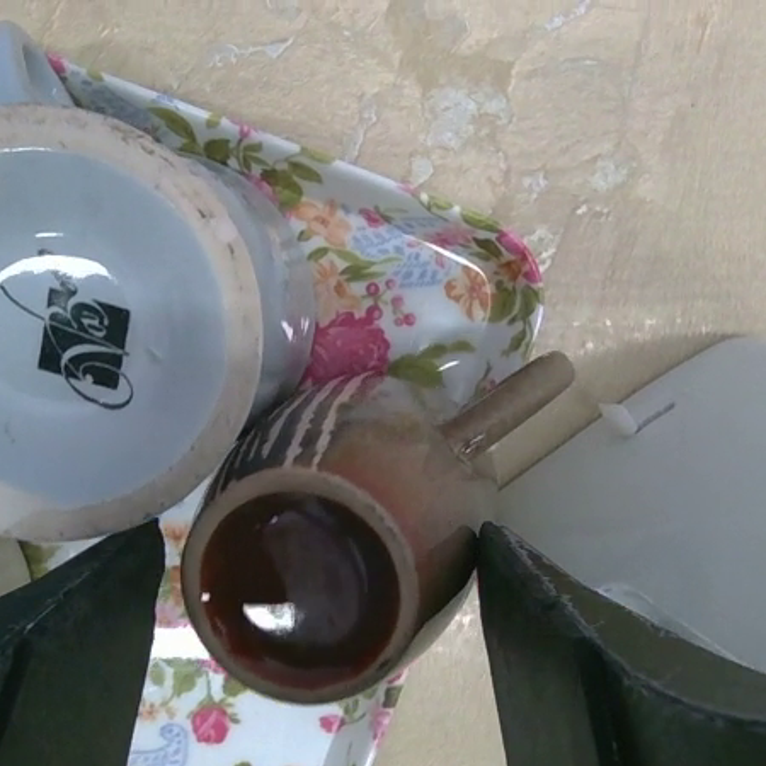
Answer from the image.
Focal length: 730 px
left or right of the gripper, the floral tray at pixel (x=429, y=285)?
Right.
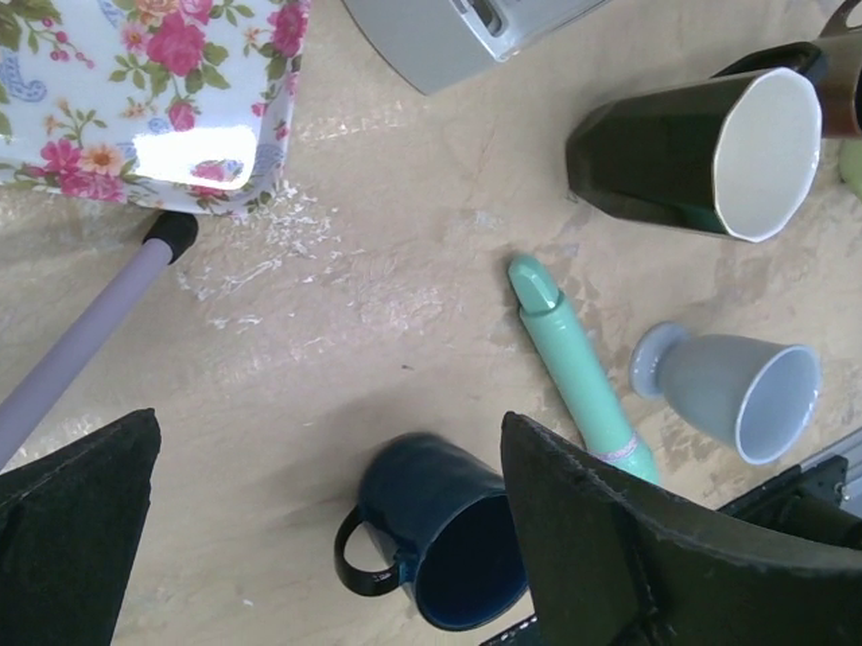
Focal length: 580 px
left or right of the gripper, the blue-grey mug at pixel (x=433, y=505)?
Right.
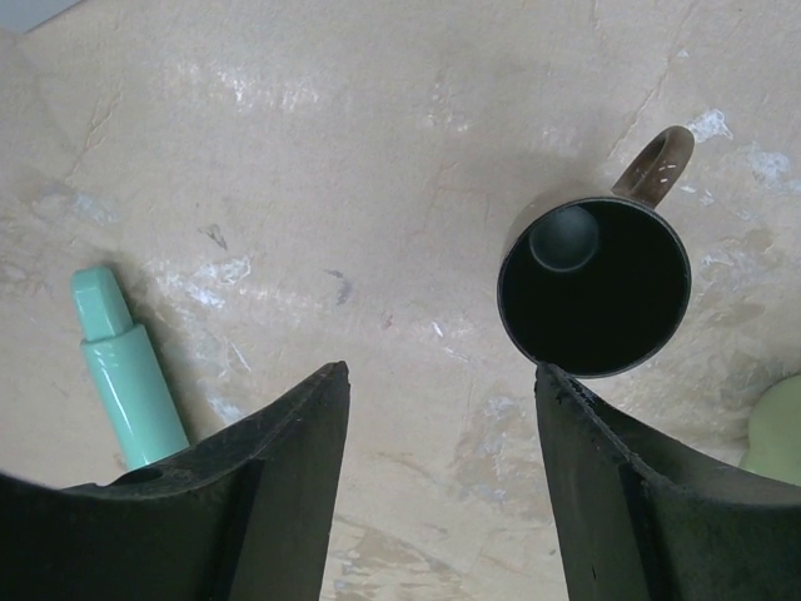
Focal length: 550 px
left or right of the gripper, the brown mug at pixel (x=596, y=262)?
Right.
